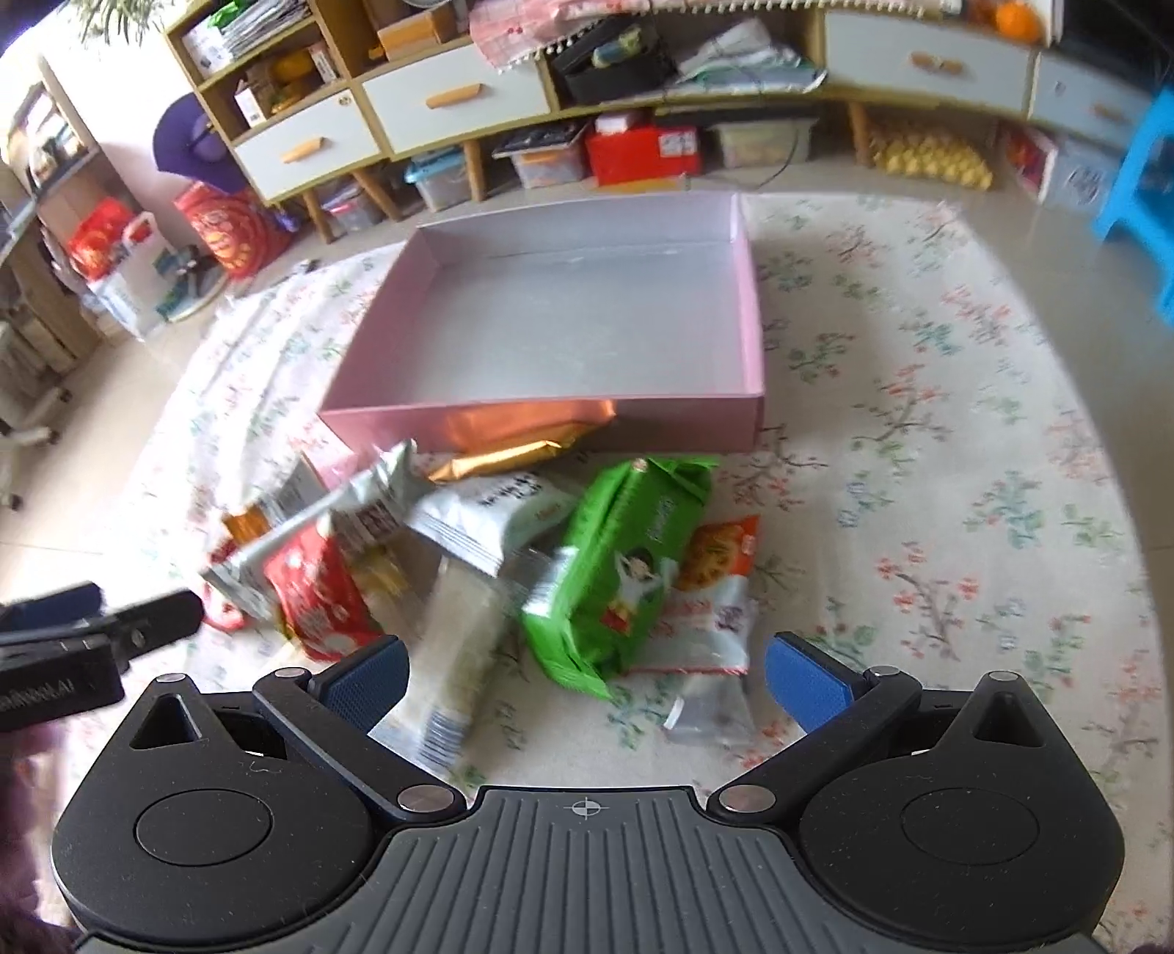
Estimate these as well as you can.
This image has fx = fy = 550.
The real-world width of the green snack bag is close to 49 millimeters.
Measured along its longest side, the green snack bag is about 107 millimeters.
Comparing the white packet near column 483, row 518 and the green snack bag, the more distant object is the white packet.
